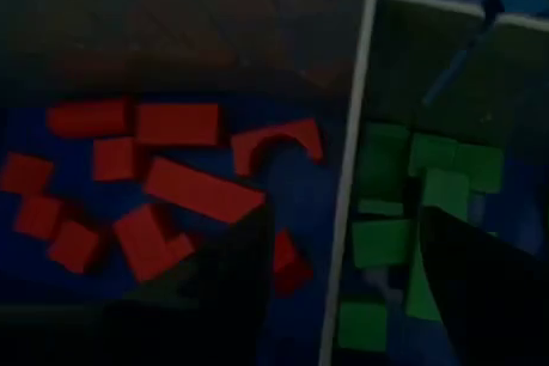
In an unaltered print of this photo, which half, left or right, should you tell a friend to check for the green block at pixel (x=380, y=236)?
right

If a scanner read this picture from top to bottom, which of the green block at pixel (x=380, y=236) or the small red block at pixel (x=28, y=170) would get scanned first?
the small red block

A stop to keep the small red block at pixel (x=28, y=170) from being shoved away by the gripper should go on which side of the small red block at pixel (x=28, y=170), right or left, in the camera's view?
left

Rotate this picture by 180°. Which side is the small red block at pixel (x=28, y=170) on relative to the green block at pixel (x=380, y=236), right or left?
right

